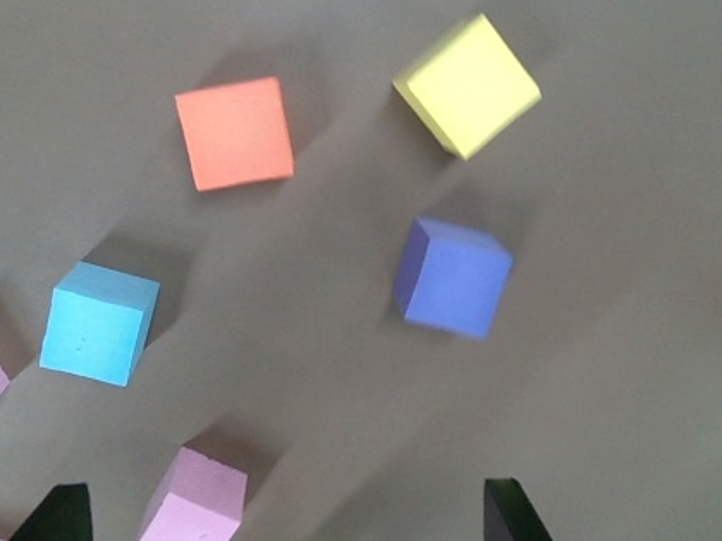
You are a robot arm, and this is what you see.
**How should the purple block seen at (452, 277) be displaced, using the camera's left/right, up/down and forward/back directions, so that it sits where the orange block seen at (238, 134) is? Measure in cm. Round it.**
left by 14, then up by 9, then back by 3

**On screen, must the purple block seen at (452, 277) move down or up to reach the yellow block seen at (466, 86)?**
up

**If the goal is to move the gripper toward the yellow block seen at (466, 86), is the correct sideways direction left or right?**
right

**If the gripper were moved 20 centimetres forward, would its fingertips stop short of the yellow block seen at (466, 86)? Reply YES or NO.**
YES

